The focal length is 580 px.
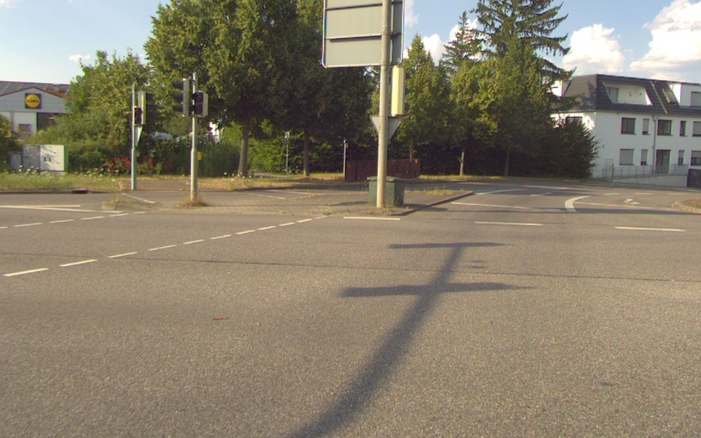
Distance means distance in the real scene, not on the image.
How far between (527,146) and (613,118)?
1632 cm

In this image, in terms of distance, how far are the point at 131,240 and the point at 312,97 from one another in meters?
15.8

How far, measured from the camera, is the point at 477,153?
44.0m

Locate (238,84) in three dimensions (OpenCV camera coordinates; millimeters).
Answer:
(-4108, -4754, 20920)

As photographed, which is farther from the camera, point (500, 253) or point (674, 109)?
point (674, 109)

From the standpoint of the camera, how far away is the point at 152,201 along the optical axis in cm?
1518

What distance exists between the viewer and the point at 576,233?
37.2 ft

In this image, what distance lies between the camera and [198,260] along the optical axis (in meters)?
7.62

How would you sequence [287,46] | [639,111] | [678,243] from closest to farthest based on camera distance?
[678,243]
[287,46]
[639,111]

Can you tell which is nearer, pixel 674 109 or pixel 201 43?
pixel 201 43

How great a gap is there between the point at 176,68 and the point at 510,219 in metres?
13.5

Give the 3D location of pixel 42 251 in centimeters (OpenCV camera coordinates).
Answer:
(-431, 44, 804)

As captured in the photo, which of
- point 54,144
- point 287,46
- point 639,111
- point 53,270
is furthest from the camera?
point 639,111

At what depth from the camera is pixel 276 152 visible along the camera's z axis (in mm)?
39212

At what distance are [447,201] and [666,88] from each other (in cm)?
5226

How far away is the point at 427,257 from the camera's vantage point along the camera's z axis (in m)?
8.33

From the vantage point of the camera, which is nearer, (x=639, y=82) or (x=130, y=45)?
(x=130, y=45)

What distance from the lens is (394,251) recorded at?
878 centimetres

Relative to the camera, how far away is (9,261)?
23.7ft

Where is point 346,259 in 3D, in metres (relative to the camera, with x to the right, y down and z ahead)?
(-0.06, 0.53, 8.10)

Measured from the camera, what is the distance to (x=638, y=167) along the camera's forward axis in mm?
57869

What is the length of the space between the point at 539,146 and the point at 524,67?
228 inches

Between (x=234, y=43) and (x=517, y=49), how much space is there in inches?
1114
